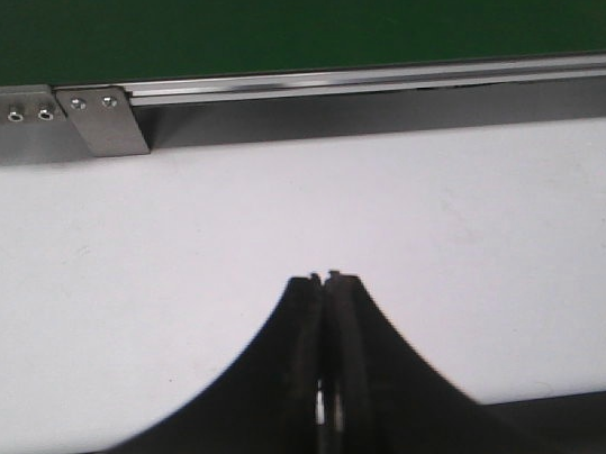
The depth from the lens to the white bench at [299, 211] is 335 millimeters.
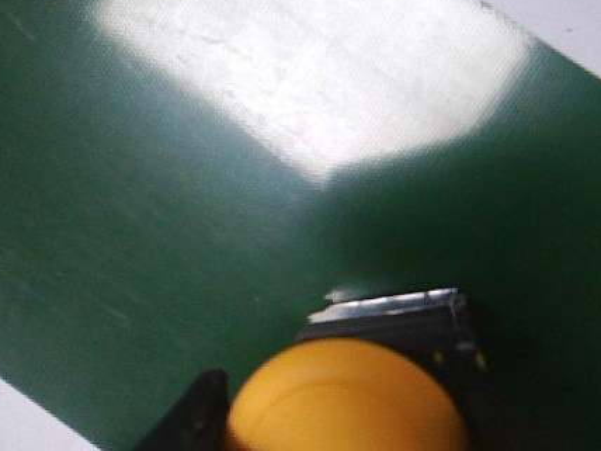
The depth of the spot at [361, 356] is 99 millimeters.
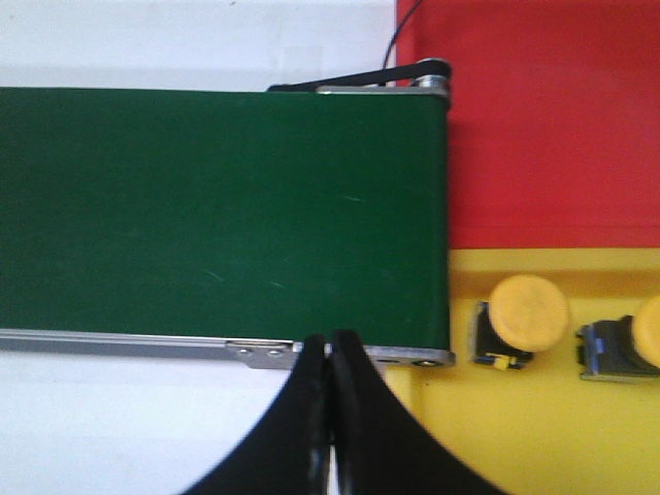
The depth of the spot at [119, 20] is 429 millimeters.
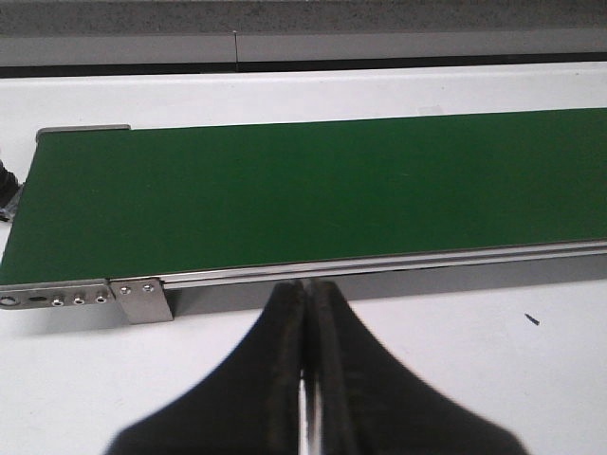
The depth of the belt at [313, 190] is 384 millimeters.
